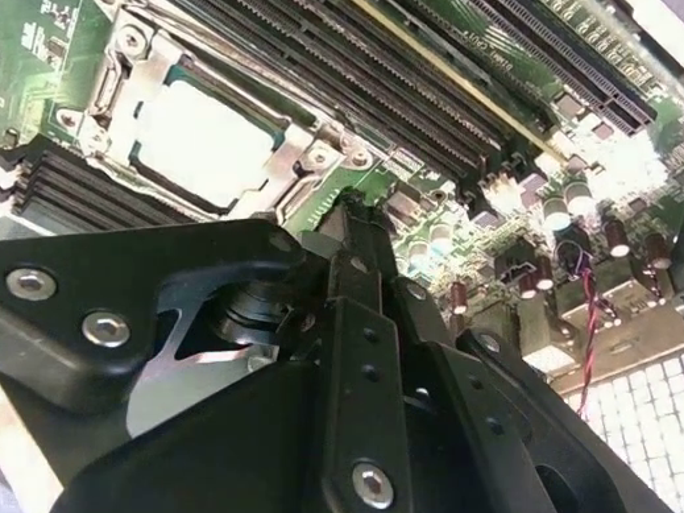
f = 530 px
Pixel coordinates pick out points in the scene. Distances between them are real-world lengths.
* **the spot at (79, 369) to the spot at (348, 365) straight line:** 3.9 centimetres
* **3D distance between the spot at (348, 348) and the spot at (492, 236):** 13.1 centimetres
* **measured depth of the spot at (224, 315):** 10.7 centimetres
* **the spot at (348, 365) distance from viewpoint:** 8.2 centimetres
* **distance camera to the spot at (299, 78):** 16.5 centimetres
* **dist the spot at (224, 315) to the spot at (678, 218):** 16.1 centimetres
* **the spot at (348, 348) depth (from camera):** 8.6 centimetres
